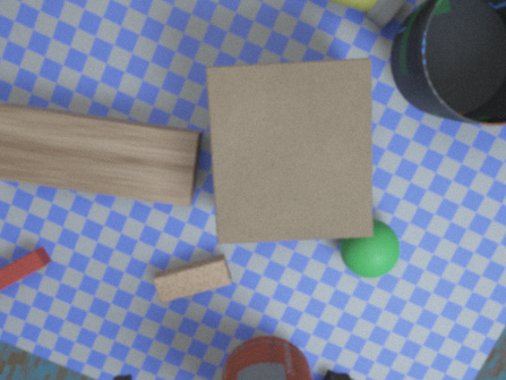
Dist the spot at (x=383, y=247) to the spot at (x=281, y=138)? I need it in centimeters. 10
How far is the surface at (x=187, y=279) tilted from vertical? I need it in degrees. 90
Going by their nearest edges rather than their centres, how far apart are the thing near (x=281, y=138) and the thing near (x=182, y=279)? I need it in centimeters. 3
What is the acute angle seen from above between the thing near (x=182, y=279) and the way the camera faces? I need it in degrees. 77
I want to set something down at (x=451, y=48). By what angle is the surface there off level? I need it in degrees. 0
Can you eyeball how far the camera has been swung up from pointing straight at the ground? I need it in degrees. 10
